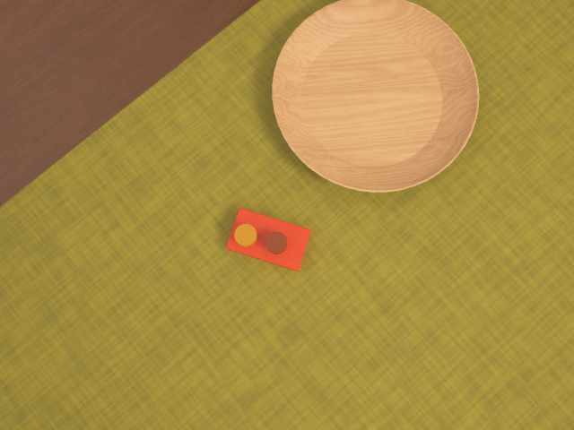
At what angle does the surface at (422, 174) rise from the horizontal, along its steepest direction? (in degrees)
39
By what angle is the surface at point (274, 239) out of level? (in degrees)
0
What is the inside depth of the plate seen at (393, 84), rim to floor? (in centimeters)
2.2
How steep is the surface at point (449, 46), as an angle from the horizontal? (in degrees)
37
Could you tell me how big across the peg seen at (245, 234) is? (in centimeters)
2.3
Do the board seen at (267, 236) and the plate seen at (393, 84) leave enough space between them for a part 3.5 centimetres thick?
Yep.
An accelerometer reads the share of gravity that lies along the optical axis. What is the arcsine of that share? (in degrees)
82
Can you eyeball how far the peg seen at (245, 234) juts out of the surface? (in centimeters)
1.1
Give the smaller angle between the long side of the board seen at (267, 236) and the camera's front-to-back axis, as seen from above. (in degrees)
73
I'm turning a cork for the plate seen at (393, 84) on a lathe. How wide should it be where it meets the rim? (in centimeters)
22.0
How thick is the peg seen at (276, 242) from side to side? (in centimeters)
2.3
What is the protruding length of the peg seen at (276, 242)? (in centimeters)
1.1
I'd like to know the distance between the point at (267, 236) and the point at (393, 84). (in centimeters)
22.5
